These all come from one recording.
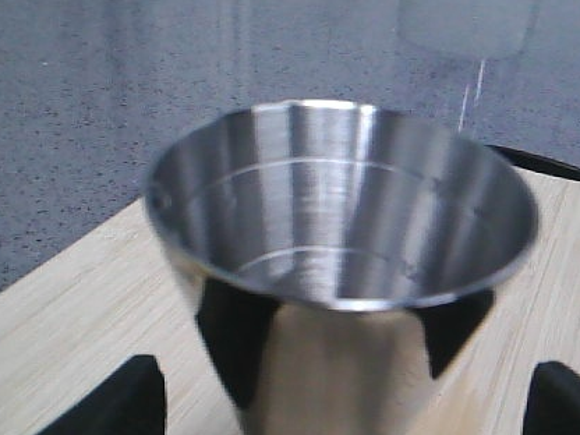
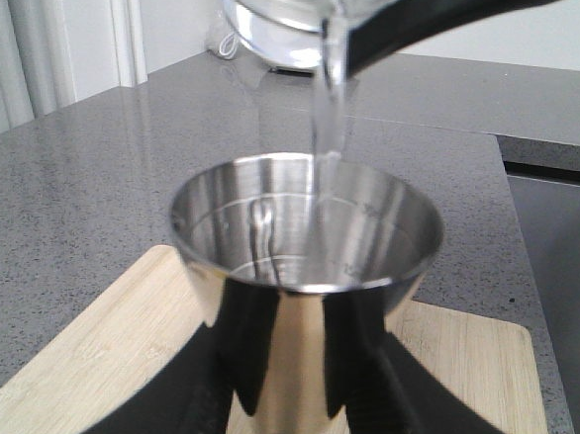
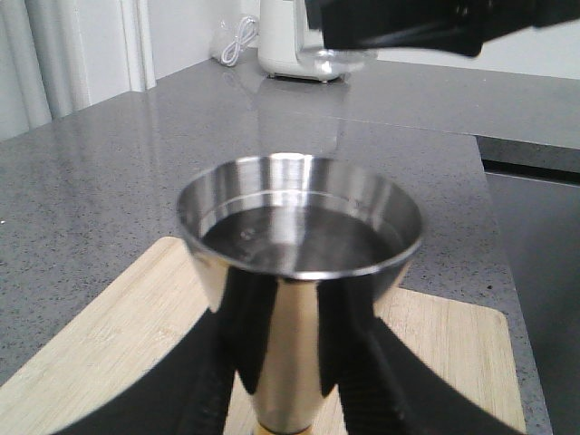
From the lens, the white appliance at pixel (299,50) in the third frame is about 235 mm away.
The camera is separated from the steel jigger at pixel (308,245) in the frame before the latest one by 107 mm.
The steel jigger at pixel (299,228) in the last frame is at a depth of 104 mm.
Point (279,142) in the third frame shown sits 656 mm from the camera.
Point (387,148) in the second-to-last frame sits 648 mm from the camera.
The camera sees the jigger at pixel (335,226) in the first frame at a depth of 104 mm.
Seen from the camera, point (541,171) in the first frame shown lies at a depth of 351 mm.
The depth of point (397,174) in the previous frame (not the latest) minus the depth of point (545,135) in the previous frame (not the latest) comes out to -151 mm.
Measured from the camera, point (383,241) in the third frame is 93 mm away.
